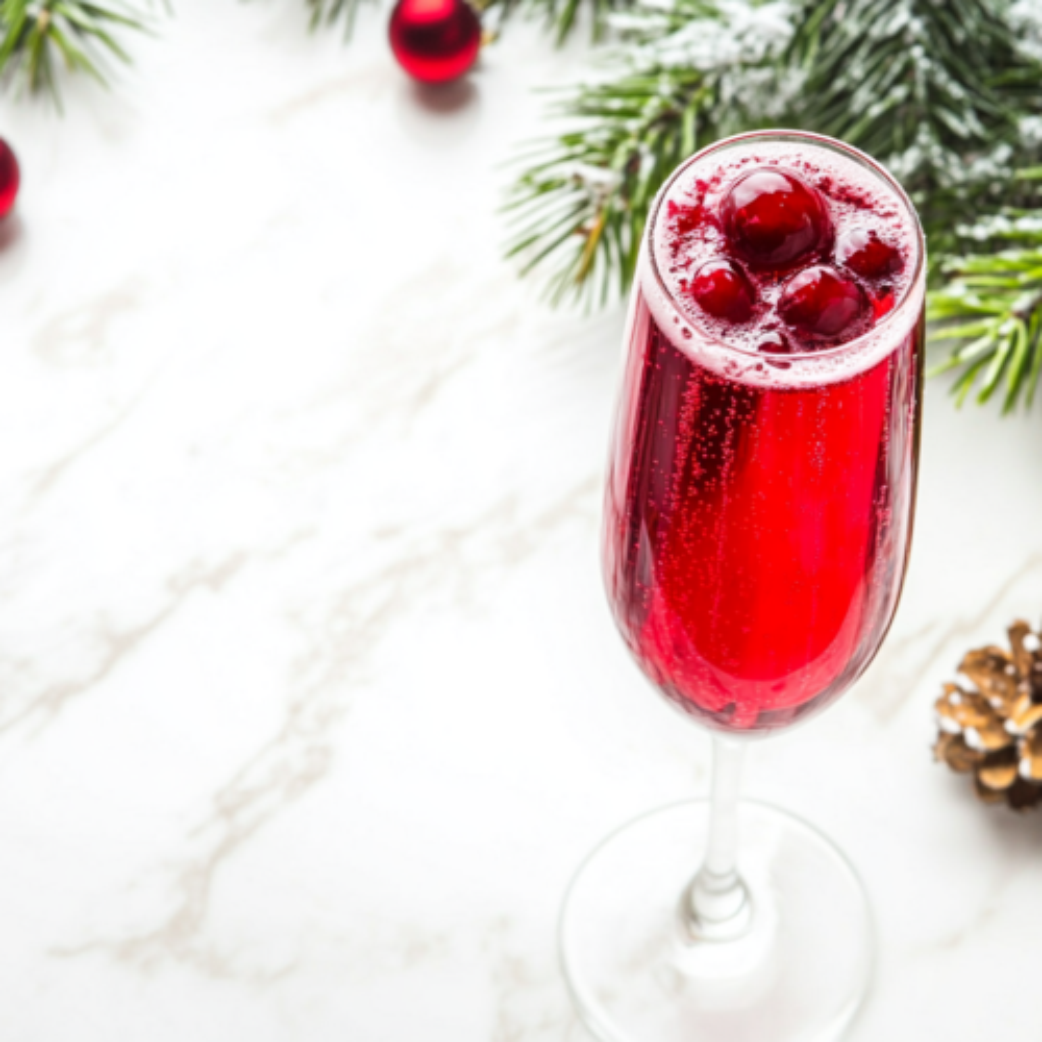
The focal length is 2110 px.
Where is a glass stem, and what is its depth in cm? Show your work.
Pixel: (720, 861)
Endpoints: (713, 938), (730, 740)
Span in the image = sqrt((730 - 713)**2 + (938 - 740)**2) = 199 px
Real span ~ 4.7 cm
Distance from the camera = focal length * real span / span in the image = 2110 * 4.7 / 199 = 49.8 cm
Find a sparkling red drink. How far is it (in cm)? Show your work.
Pixel: (767, 432)
Endpoints: (738, 728), (792, 144)
Span in the image = sqrt((792 - 738)**2 + (728 - 144)**2) = 586 px
Real span ~ 10.2 cm
Distance from the camera = focal length * real span / span in the image = 2110 * 10.2 / 586 = 36.7 cm
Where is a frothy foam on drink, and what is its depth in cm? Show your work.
Pixel: (765, 326)
Endpoints: (642, 251), (924, 286)
Span in the image = sqrt((924 - 642)**2 + (286 - 251)**2) = 284 px
Real span ~ 4.9 cm
Distance from the camera = focal length * real span / span in the image = 2110 * 4.9 / 284 = 36.4 cm
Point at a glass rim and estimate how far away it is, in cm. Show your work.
Pixel: (834, 149)
Endpoints: (649, 219), (924, 259)
Span in the image = sqrt((924 - 649)**2 + (259 - 219)**2) = 278 px
Real span ~ 5.1 cm
Distance from the camera = focal length * real span / span in the image = 2110 * 5.1 / 278 = 38.7 cm
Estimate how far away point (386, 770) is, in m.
0.515
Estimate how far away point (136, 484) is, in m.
0.564
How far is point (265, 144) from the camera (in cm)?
62.4
